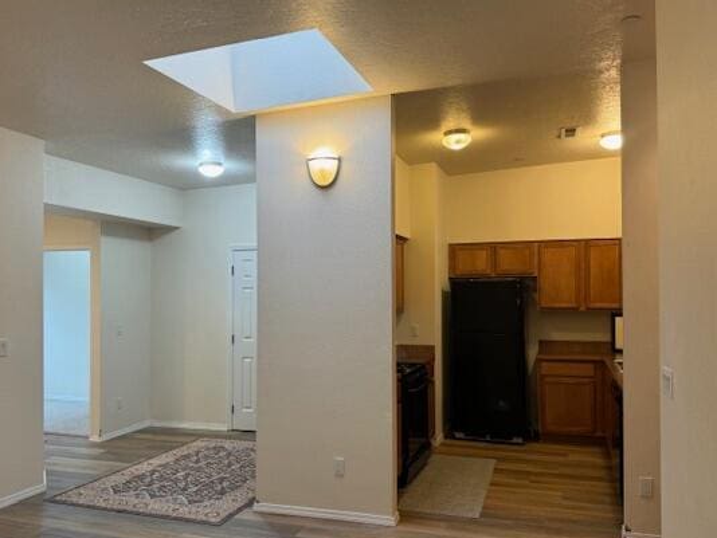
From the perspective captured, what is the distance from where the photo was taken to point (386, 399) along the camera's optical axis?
3469mm

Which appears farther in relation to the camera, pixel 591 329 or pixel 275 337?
pixel 591 329

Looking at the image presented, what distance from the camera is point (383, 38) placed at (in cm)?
272

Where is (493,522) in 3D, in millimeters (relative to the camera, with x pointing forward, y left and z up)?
(3484, -862, -1622)

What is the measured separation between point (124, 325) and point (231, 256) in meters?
1.41

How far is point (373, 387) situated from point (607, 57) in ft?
7.56

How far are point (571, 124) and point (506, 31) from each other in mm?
1854

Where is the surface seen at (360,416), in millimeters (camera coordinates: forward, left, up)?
(3517, -13, -949)

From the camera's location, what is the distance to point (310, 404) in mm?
3626

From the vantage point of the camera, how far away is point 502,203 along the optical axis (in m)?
6.02

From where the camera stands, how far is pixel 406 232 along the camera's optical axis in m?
5.52

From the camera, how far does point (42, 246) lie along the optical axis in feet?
14.0

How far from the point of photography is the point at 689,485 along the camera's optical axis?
67.8 inches

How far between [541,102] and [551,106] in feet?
0.43

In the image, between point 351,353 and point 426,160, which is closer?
point 351,353

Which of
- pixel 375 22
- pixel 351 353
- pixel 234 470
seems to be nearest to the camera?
pixel 375 22

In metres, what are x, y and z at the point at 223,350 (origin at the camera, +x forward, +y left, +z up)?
(6.29, 1.54, -0.94)

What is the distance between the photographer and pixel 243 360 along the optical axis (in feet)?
20.4

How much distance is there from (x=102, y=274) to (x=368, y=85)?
3931 millimetres

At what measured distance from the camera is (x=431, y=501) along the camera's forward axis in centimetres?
387

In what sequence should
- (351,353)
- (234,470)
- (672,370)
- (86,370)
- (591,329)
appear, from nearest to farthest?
1. (672,370)
2. (351,353)
3. (234,470)
4. (591,329)
5. (86,370)

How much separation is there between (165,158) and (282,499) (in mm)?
3119

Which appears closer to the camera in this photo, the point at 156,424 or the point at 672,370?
the point at 672,370
